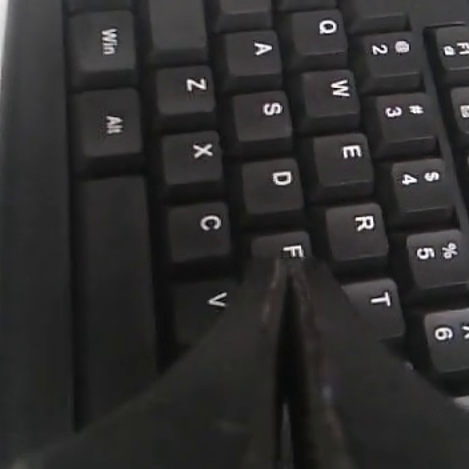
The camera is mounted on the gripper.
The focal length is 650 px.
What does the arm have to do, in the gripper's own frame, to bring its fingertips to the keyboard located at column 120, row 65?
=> 4.2 cm to the left / 3.6 cm up / 6.9 cm forward.
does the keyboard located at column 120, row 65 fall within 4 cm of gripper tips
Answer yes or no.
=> No.
